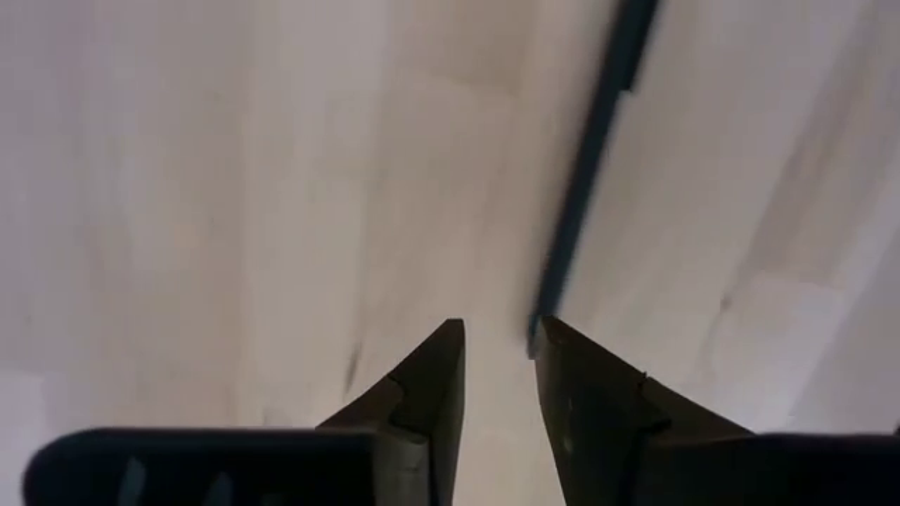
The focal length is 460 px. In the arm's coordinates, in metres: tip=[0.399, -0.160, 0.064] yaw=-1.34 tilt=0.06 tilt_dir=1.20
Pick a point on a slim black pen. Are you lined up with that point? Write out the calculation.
Slim black pen: at (591, 156)
Going straight down, the gripper lands at: (490, 251)
Offset right in the image ≈ 0.034 m
Offset up in the image ≈ 0.036 m
Image right, in the arm's axes = (cos(yaw), sin(yaw)) = (cos(-1.34), sin(-1.34)) = (0.229, -0.973)
Image up, in the arm's axes = (-sin(yaw), cos(yaw)) = (0.973, 0.229)
Move = offset right × image right + offset up × image up = 0.034 × (0.229, -0.973) + 0.036 × (0.973, 0.229) = (0.043, -0.025) m
New position = tip + move = (0.399, -0.160) + (0.043, -0.025) = (0.442, -0.185) m
Length of the move = √(0.043² + (-0.025)²) = 0.050 m
Lined up (within 0.02 m)? 0.050 ≥ 0.02, so no
